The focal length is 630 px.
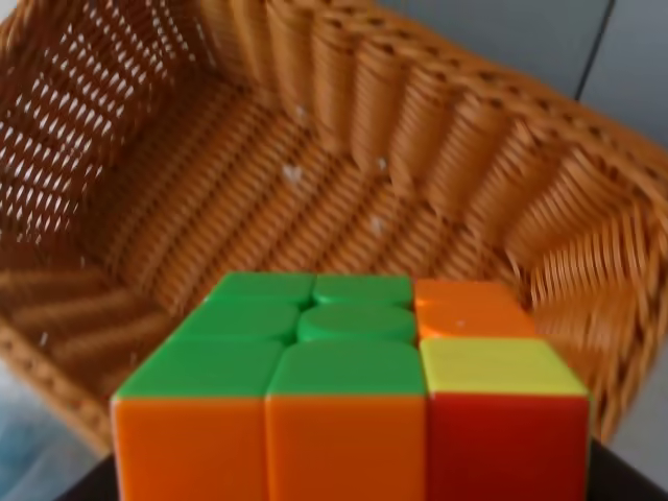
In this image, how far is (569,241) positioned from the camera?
0.259 metres

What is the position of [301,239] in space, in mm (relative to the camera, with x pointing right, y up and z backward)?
(-16, 8, -316)

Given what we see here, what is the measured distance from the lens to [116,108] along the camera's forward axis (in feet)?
1.055

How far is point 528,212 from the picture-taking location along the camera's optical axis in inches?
10.56

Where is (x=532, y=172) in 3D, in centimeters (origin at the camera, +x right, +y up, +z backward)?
(8.0, 3.3, -25.0)

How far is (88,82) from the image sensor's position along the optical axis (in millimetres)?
301

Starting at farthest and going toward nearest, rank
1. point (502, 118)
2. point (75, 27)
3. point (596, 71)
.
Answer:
point (596, 71), point (75, 27), point (502, 118)

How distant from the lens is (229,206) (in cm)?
32.7

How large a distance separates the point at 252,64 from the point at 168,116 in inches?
2.33

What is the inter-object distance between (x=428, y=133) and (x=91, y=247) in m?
0.186

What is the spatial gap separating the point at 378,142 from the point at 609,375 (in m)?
0.146

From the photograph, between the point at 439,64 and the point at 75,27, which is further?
the point at 75,27

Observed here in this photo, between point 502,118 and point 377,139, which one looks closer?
point 502,118

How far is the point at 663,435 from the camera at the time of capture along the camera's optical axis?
270 millimetres

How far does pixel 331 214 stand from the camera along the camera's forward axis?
0.318 metres

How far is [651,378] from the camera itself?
276 mm

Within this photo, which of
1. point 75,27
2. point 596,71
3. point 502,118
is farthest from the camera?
point 596,71

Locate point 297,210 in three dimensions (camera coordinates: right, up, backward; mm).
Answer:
(-17, 23, -321)

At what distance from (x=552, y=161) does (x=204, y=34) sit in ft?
0.609

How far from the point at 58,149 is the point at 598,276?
9.82 inches

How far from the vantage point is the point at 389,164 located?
30.3 cm

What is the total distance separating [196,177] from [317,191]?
0.065m
